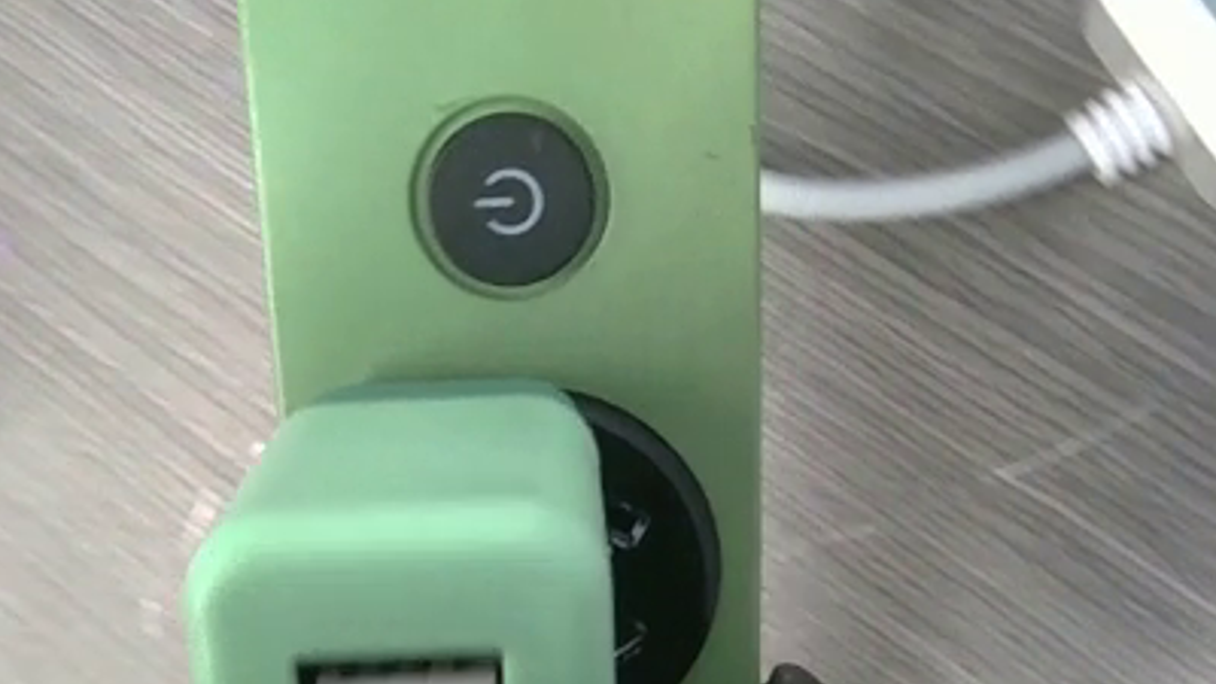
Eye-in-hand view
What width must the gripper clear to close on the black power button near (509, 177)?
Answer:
around 15 mm
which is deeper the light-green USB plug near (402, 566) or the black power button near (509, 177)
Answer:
the black power button
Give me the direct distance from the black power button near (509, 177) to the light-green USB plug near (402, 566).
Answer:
around 45 mm
